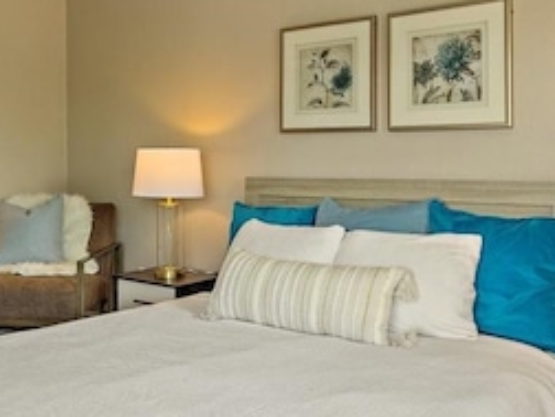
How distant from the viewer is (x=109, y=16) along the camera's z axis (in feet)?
14.3

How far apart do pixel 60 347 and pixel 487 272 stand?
1.49 meters

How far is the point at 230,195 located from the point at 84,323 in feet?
4.84

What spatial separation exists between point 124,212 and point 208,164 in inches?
30.6

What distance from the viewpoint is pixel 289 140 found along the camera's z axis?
3.51 m

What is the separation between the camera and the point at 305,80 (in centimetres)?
341

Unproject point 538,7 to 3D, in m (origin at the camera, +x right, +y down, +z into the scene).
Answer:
(1.01, -0.79, 2.77)

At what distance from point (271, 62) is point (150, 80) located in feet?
3.06

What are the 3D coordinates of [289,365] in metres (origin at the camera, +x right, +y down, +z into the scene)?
(0.03, 0.45, 2.03)

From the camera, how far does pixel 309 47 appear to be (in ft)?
11.1

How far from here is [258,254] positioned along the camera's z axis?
2738mm

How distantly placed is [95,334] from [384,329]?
95 centimetres

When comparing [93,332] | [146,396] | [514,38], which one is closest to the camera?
[146,396]

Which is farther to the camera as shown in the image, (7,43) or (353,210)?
(7,43)

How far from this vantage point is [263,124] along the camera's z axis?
11.8 ft

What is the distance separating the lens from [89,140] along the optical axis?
4.53 m

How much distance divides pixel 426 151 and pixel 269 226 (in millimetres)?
758

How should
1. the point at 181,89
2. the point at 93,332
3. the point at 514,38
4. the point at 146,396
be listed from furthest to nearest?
the point at 181,89, the point at 514,38, the point at 93,332, the point at 146,396

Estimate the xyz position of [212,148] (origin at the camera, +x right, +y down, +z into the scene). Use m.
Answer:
(-0.37, -0.33, 3.84)

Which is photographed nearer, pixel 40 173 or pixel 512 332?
pixel 512 332

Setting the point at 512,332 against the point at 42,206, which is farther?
the point at 42,206

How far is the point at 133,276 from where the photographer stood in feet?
11.9

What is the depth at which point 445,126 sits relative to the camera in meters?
2.99
